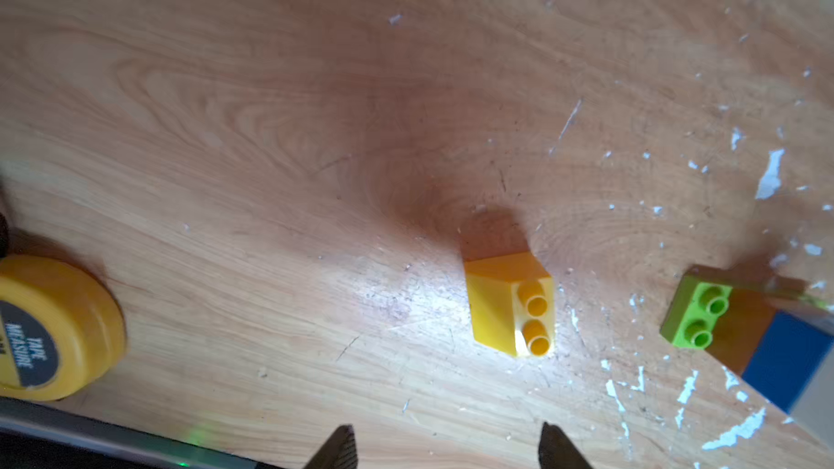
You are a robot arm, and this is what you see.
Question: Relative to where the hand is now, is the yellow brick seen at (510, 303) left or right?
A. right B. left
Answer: A. right

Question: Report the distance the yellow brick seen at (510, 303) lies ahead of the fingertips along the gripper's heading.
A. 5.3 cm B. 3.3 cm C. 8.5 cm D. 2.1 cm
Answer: B. 3.3 cm

